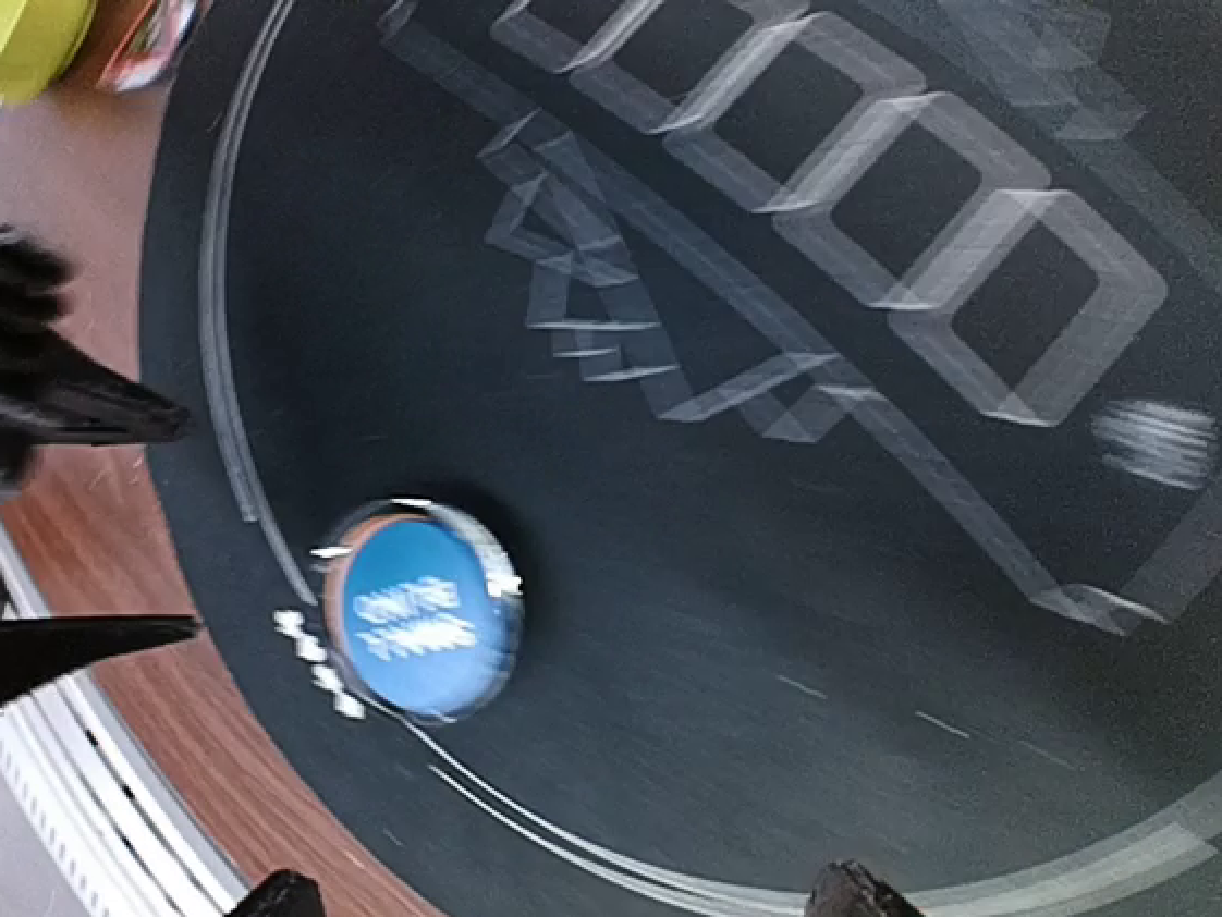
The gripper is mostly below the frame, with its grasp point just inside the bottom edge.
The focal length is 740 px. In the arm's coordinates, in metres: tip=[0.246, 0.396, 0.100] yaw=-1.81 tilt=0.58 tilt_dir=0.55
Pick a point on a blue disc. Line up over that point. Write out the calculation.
Blue disc: at (425, 632)
Going straight down, the gripper lands at: (712, 739)
Error right in the image ≈ -0.067 m
Error up in the image ≈ 0.026 m
Image right, in the arm's axes = (cos(yaw), sin(yaw)) = (cos(-1.81), sin(-1.81)) = (-0.237, -0.972)
Image up, in the arm's axes = (-sin(yaw), cos(yaw)) = (0.972, -0.237)
Move = error right × image right + error up × image up = -0.067 × (-0.237, -0.972) + 0.026 × (0.972, -0.237) = (0.041, 0.059) m
New position = tip + move = (0.246, 0.396) + (0.041, 0.059) = (0.287, 0.455) m
Distance to move = √(0.041² + 0.059²) = 0.072 m
Lined up to begin with (within 0.02 m)? 0.072 ≥ 0.02, so no
